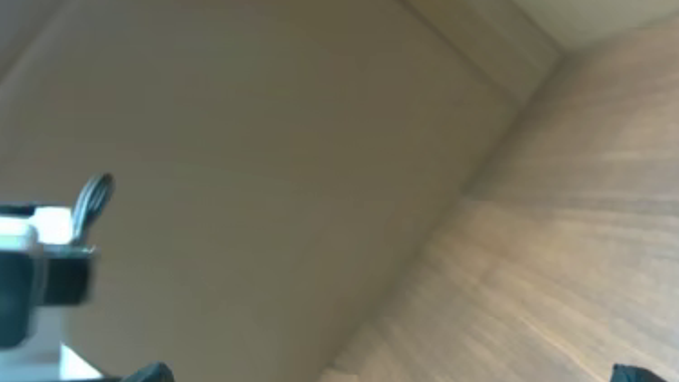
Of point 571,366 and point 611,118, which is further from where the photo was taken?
point 611,118

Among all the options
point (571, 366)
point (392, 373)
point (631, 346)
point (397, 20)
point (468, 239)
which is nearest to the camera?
point (631, 346)

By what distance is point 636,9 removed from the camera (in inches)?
25.43

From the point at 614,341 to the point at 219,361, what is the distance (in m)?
0.622

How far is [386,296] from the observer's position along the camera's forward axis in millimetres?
845

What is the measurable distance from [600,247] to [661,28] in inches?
12.40

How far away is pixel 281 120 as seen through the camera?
84.8 cm

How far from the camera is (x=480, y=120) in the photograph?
33.64 inches

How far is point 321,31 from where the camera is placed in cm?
84.1

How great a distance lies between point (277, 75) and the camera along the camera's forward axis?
2.771 ft

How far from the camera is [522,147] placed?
755mm

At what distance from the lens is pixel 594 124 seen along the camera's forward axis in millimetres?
614

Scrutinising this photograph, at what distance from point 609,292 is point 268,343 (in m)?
0.562

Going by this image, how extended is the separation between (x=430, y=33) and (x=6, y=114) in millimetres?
598

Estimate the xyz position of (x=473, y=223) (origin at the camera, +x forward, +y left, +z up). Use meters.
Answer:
(0.732, -0.171, -0.041)

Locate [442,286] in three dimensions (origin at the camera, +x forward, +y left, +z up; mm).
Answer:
(691, -124, -114)

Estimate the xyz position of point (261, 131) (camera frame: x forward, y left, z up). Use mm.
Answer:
(849, 107, 85)

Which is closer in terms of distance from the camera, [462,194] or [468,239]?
[468,239]

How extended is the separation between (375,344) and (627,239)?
15.78 inches

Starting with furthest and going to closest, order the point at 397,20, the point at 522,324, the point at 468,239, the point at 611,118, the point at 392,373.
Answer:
1. the point at 397,20
2. the point at 468,239
3. the point at 392,373
4. the point at 611,118
5. the point at 522,324

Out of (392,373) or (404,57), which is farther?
(404,57)

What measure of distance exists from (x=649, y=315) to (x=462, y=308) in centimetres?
25.9

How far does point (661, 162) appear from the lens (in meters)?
0.458
